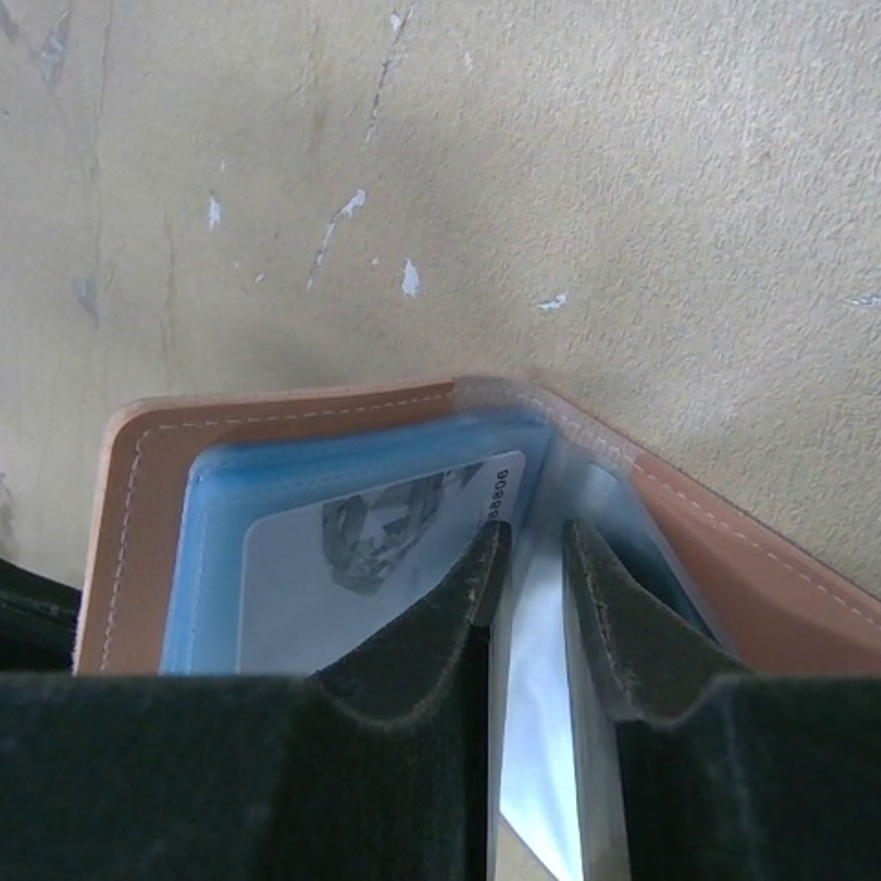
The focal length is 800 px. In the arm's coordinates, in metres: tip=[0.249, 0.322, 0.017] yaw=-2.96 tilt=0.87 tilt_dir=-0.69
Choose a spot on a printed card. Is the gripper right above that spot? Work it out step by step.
Printed card: pixel (358, 551)
Where the gripper would land: (548, 529)
Error right in the image ≈ -0.007 m
Error up in the image ≈ 0.006 m, ignoring height (the point only appears below the landing spot because of the viewpoint)
Image right, in the arm's axes = (cos(yaw), sin(yaw)) = (cos(-2.96), sin(-2.96)) = (-0.984, -0.181)
Image up, in the arm's axes = (-sin(yaw), cos(yaw)) = (0.181, -0.984)
Move = error right × image right + error up × image up = -0.007 × (-0.984, -0.181) + 0.006 × (0.181, -0.984) = (0.008, -0.005) m
New position = tip + move = (0.249, 0.322) + (0.008, -0.005) = (0.257, 0.317) m
Length of the move = √(0.008² + (-0.005)²) = 0.009 m
Lined up (within 0.02 m)? 0.009 < 0.02, so yes
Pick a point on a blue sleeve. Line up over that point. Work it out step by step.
Blue sleeve: pixel (211, 551)
Where the gripper would land: (548, 529)
Error right in the image ≈ -0.009 m
Error up in the image ≈ 0.014 m, ignoring height (the point only appears below the landing spot because of the viewpoint)
Image right, in the arm's axes = (cos(yaw), sin(yaw)) = (cos(-2.96), sin(-2.96)) = (-0.984, -0.181)
Image up, in the arm's axes = (-sin(yaw), cos(yaw)) = (0.181, -0.984)
Move = error right × image right + error up × image up = -0.009 × (-0.984, -0.181) + 0.014 × (0.181, -0.984) = (0.011, -0.012) m
New position = tip + move = (0.249, 0.322) + (0.011, -0.012) = (0.260, 0.310) m
Length of the move = √(0.011² + (-0.012)²) = 0.016 m
Lined up to begin with (within 0.02 m)? 0.016 < 0.02, so yes
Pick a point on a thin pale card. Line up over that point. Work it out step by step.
Thin pale card: pixel (542, 735)
Where the gripper would land: (548, 529)
Error right in the image ≈ 0.000 m
Error up in the image ≈ -0.045 m
Image right, in the arm's axes = (cos(yaw), sin(yaw)) = (cos(-2.96), sin(-2.96)) = (-0.984, -0.181)
Image up, in the arm's axes = (-sin(yaw), cos(yaw)) = (0.181, -0.984)
Move = error right × image right + error up × image up = 0.000 × (-0.984, -0.181) + (-0.045) × (0.181, -0.984) = (-0.008, 0.044) m
New position = tip + move = (0.249, 0.322) + (-0.008, 0.044) = (0.241, 0.366) m
Length of the move = √((-0.008)² + 0.044²) = 0.045 m
Lined up to begin with (within 0.02 m)? 0.045 ≥ 0.02, so no
